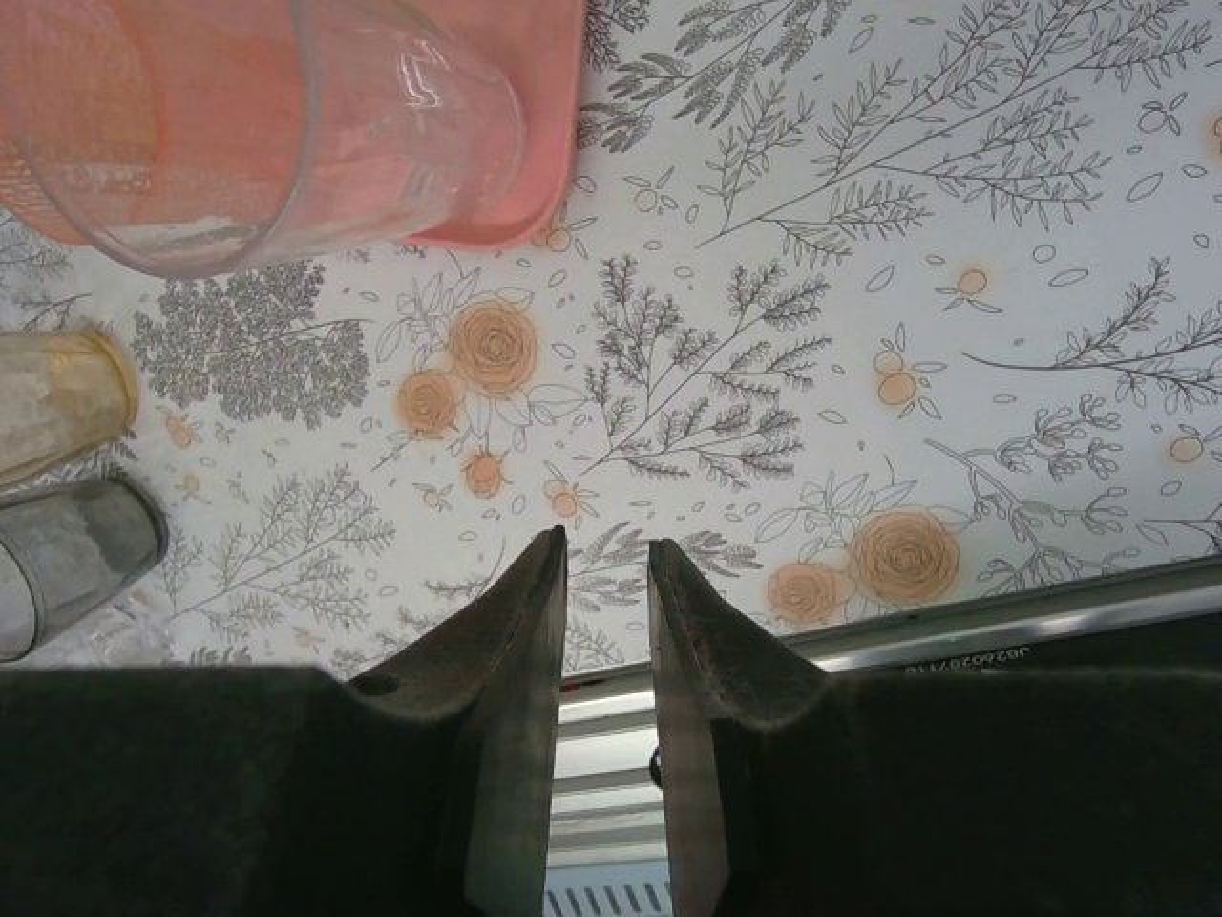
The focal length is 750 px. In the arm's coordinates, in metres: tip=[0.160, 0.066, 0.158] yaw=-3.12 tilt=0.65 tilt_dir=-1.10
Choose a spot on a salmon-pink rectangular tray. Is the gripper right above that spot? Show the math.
Salmon-pink rectangular tray: pixel (531, 39)
Going straight down, the gripper lands at: (732, 399)
Offset right in the picture ≈ -0.076 m
Offset up in the picture ≈ 0.126 m
Picture right, in the arm's axes = (cos(yaw), sin(yaw)) = (cos(-3.12), sin(-3.12)) = (-1.000, -0.022)
Picture up, in the arm's axes = (-sin(yaw), cos(yaw)) = (0.022, -1.000)
Move = offset right × picture right + offset up × picture up = -0.076 × (-1.000, -0.022) + 0.126 × (0.022, -1.000) = (0.079, -0.124) m
Target = tip + move = (0.160, 0.066) + (0.079, -0.124) = (0.239, -0.058) m
Distance to move = √(0.079² + (-0.124)²) = 0.147 m
Lined up (within 0.02 m)? 0.147 ≥ 0.02, so no
